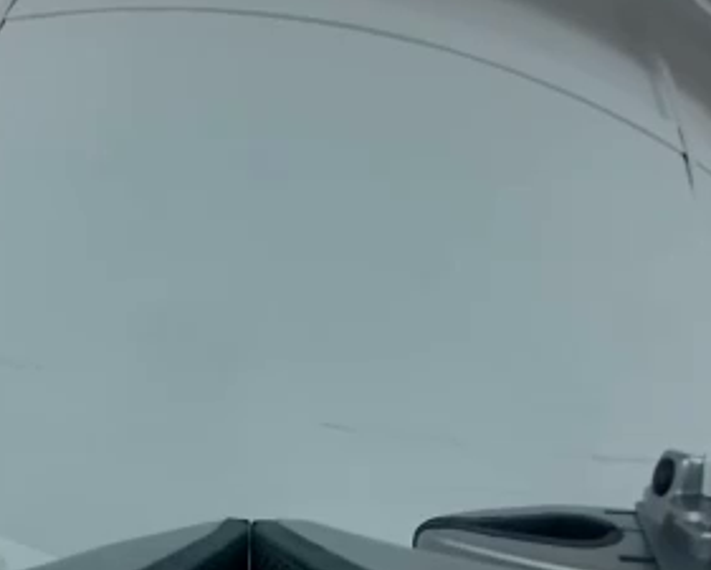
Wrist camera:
Input: Of pixel (89,145) and pixel (29,454), which is a longer way from the camera?
Output: Pixel (89,145) is deeper.
Input: what depth is pixel (142,165) at
Report lengths in cm.
Output: That's 83.1 centimetres.
Input: Tell me how far into the scene pixel (509,259) sits, measured from the camera. Report lengths in cm.
Output: 100.0 centimetres.
Input: Depth to pixel (226,183), please. Report lengths in cm.
Output: 86.8 centimetres or so.
Input: Looking at this photo, what's the depth of pixel (585,416)? Report lengths in cm.
Output: Somewhere near 95.8 centimetres.
